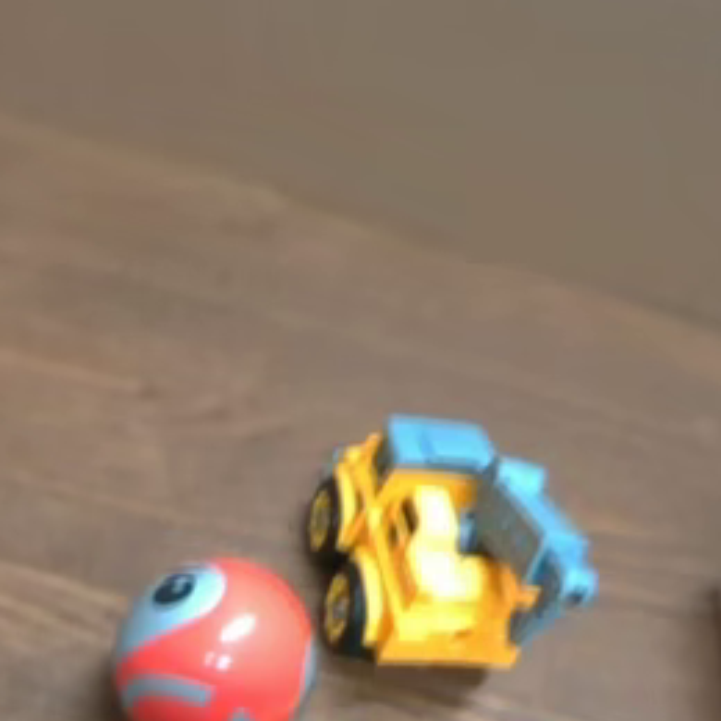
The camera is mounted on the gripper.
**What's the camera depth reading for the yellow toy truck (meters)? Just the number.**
0.288

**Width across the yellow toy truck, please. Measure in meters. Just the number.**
0.084

